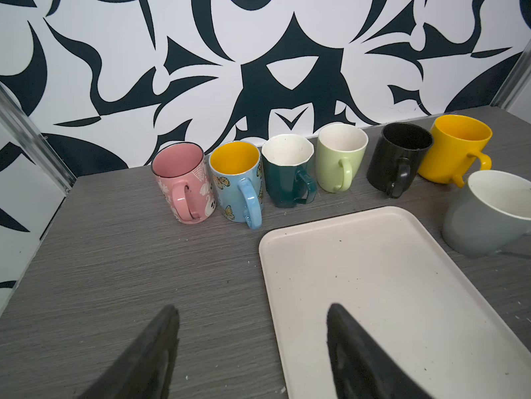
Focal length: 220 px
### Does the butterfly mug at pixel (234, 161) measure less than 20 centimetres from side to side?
Yes

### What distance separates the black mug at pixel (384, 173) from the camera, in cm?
41 centimetres

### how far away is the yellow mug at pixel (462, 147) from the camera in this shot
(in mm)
372 millimetres

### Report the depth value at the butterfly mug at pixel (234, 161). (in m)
0.40 metres

